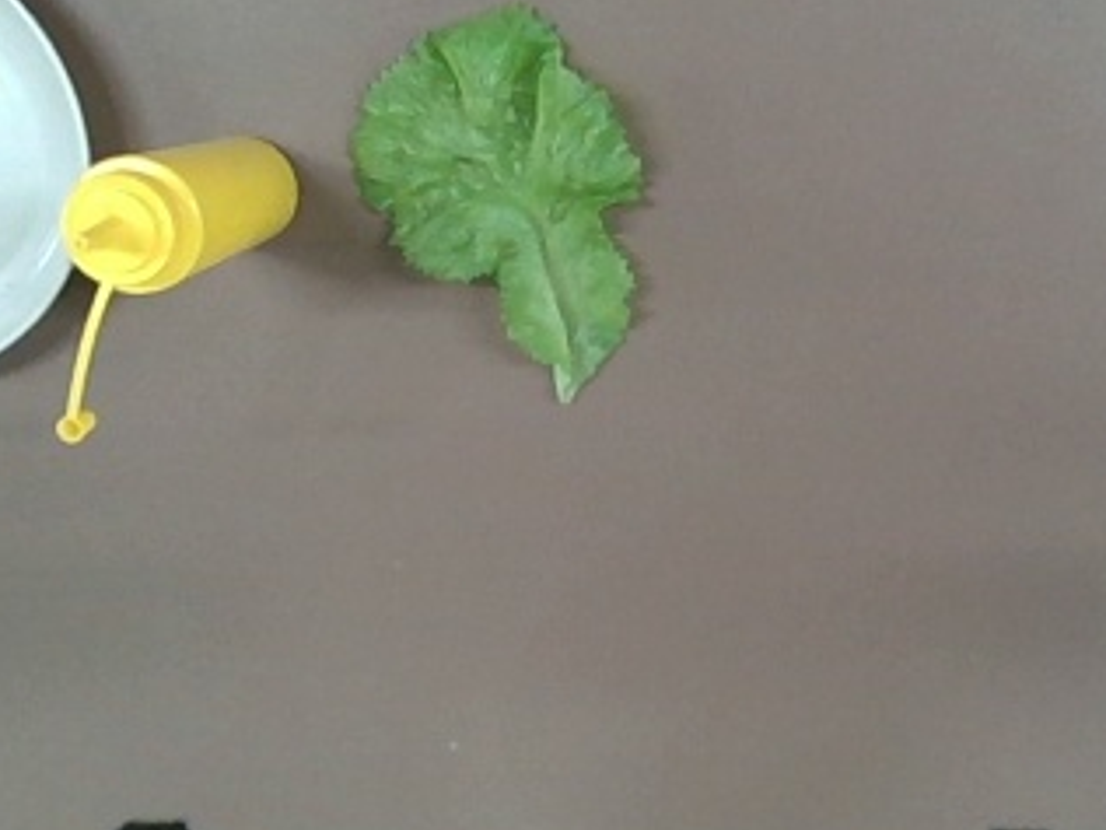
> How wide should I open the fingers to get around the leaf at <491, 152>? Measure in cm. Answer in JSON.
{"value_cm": 14.3}
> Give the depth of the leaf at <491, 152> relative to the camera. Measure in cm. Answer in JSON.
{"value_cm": 58.1}
